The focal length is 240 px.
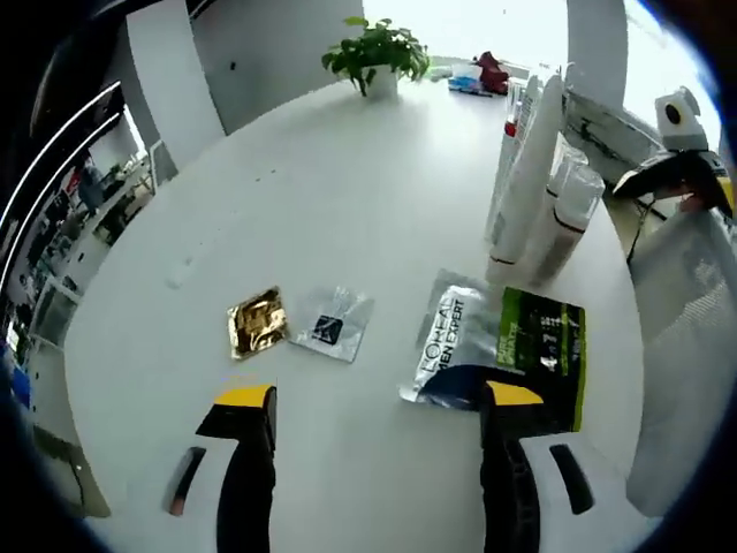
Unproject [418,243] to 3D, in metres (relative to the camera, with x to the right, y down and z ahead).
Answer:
(0.046, -0.032, 0.245)

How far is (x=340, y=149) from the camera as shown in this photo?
0.41 metres

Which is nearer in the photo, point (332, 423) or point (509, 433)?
point (509, 433)

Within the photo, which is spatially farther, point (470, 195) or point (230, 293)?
point (470, 195)

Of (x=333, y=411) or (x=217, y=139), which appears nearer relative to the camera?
(x=333, y=411)

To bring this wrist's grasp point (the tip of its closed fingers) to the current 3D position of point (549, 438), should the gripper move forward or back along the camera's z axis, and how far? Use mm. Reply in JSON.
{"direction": "back", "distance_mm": 73}

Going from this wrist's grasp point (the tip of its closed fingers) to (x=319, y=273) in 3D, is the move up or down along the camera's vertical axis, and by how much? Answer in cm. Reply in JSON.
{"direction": "up", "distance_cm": 5.2}

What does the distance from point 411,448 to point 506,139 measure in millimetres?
246

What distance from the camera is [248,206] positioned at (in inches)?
13.45

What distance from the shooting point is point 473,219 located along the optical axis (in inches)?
10.11

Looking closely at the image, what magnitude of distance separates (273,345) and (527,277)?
0.23m

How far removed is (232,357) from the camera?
0.636 ft

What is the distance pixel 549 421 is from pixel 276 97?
10.252 ft

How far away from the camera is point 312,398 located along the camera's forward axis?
0.550ft

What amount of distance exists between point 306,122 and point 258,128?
25.3cm

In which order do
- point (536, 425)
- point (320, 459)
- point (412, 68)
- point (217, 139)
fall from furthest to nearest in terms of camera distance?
1. point (217, 139)
2. point (412, 68)
3. point (320, 459)
4. point (536, 425)

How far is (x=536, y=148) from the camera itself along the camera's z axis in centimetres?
9.9

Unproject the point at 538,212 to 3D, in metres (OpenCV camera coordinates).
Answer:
(0.116, -0.044, 0.138)

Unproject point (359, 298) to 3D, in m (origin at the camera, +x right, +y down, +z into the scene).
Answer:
(-0.012, 0.021, 0.216)

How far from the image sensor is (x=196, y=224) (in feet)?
1.14

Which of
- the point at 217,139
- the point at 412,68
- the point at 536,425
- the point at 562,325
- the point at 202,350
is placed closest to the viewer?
the point at 536,425

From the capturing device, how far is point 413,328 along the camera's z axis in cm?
19.2

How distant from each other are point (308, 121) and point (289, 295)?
60.6 cm

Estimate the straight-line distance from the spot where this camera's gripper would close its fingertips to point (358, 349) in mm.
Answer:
65

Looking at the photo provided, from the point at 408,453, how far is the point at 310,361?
0.347ft

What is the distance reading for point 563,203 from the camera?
126mm

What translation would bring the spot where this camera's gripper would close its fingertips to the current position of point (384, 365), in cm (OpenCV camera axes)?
(1.1, 1.8, 5.3)
